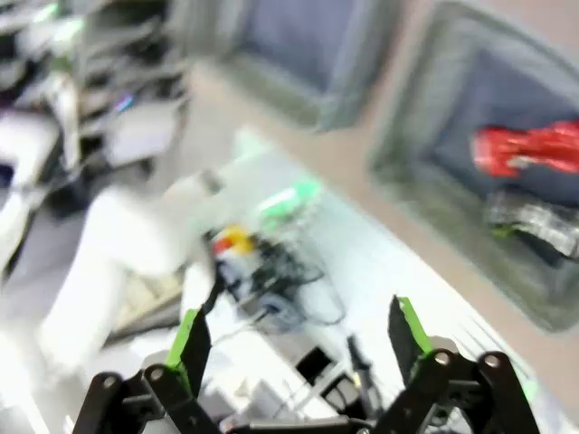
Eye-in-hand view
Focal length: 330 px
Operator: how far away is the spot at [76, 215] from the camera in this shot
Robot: 3405 millimetres
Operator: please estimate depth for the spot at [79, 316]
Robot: 454 millimetres
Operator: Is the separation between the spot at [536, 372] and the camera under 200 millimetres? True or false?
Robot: false
